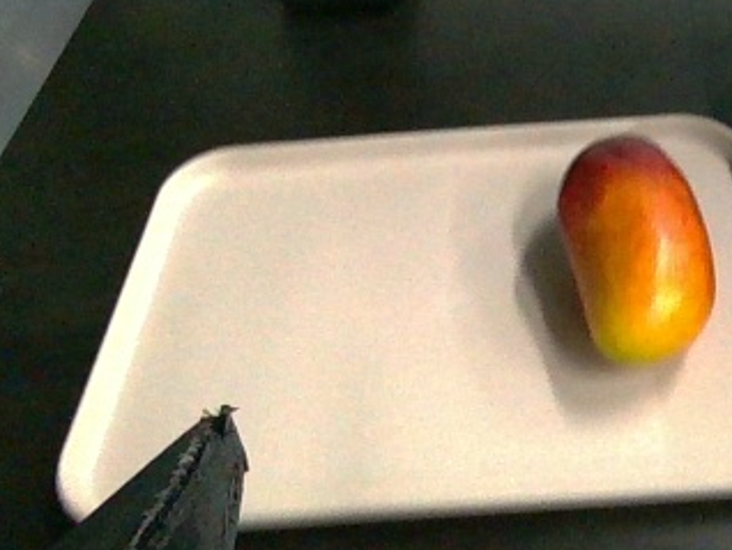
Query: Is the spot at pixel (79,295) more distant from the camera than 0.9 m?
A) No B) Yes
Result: A
